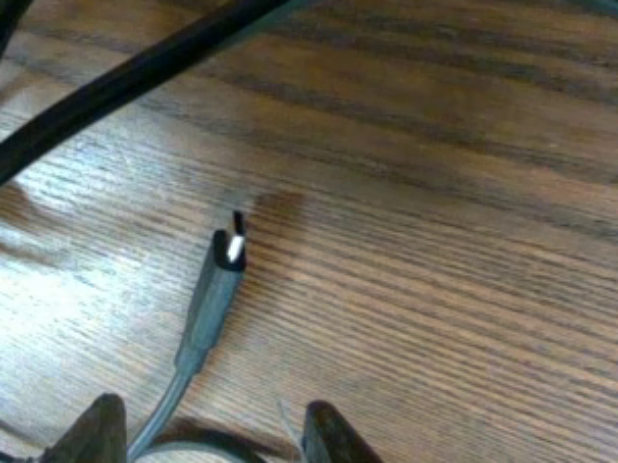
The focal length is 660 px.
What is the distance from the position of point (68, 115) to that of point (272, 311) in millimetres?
73

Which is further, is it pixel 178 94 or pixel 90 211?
pixel 90 211

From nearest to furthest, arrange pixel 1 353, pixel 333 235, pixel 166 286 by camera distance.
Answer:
pixel 333 235, pixel 166 286, pixel 1 353

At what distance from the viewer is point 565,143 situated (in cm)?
10.0

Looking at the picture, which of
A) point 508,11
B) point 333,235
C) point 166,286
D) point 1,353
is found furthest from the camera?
point 1,353

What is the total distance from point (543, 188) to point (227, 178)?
5.7 centimetres

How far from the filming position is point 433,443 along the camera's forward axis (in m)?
0.132

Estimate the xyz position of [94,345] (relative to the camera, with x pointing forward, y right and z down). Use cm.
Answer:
(17.0, -5.6, 3.0)

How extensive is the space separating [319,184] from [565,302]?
44mm

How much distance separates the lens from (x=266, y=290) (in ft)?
0.447

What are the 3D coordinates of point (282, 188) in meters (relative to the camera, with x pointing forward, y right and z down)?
(0.125, -0.005, -0.008)

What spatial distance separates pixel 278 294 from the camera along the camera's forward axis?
0.443 ft

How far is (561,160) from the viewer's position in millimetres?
101

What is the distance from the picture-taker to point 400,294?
0.401 ft

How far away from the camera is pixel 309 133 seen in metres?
0.117

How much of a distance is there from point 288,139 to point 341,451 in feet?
0.195

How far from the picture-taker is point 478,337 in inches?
4.69

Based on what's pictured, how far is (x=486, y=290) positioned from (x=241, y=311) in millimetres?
52

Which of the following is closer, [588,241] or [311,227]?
[588,241]

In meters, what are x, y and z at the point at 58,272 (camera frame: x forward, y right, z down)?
(0.165, -0.065, 0.011)

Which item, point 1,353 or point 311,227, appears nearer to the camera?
point 311,227

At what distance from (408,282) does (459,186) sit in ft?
0.068

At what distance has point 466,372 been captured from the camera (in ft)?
0.404
